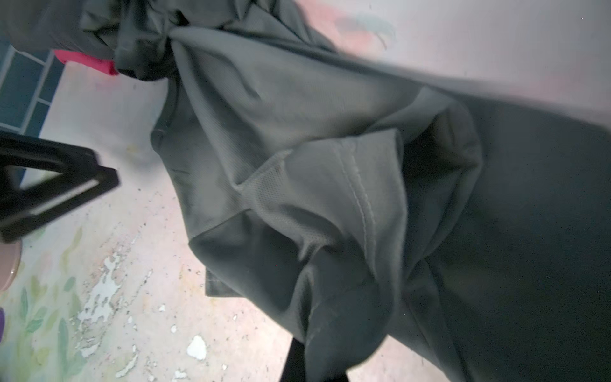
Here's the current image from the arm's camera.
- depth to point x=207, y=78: 187 mm
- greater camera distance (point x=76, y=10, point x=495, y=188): point x=76, y=10
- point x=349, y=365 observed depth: 77 mm
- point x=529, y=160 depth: 115 mm
